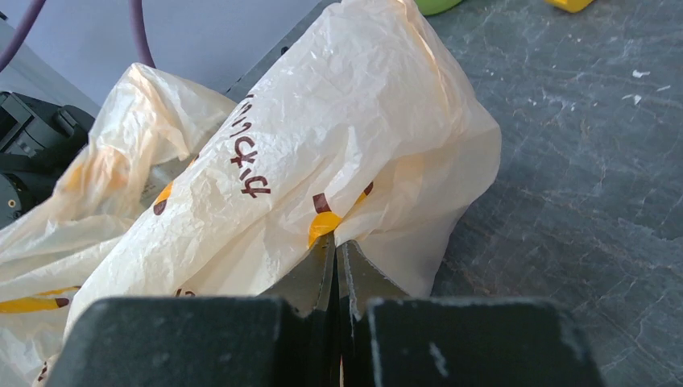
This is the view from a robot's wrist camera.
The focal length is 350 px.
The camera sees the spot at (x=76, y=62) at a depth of 597 mm.
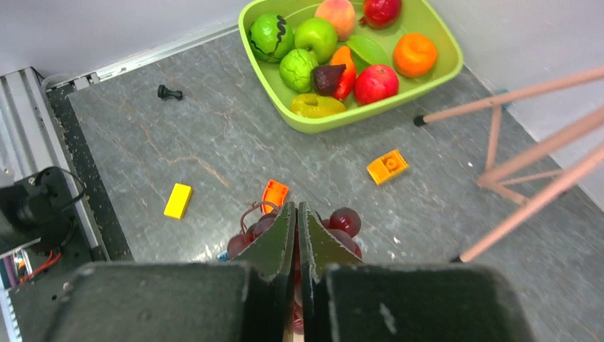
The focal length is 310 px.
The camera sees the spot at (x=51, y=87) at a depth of 555 mm.
